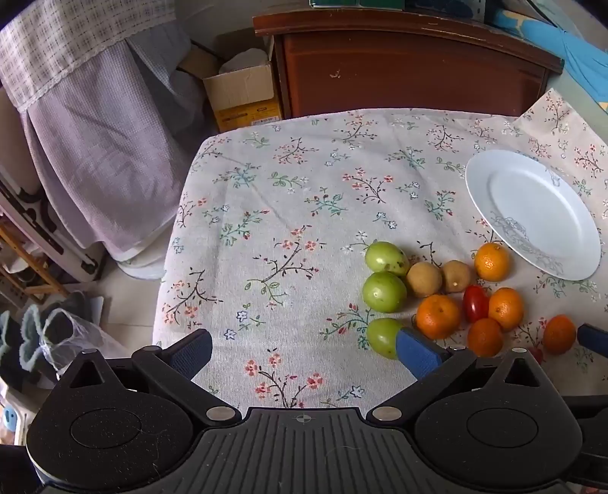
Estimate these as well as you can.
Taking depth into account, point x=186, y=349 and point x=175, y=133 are 47 cm apart.
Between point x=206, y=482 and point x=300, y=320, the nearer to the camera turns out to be point x=206, y=482.
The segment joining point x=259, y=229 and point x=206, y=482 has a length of 24 cm.
